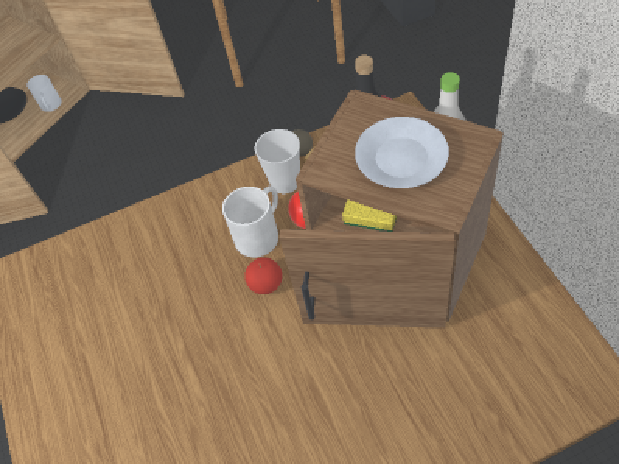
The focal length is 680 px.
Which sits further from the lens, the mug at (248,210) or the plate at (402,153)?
the mug
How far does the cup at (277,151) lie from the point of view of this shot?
1.38 m
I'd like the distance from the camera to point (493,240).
1.27 m
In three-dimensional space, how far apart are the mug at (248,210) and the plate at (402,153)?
0.39 m
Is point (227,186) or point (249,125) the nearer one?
point (227,186)
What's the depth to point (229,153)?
2.27 m
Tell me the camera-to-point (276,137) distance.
1.35 m
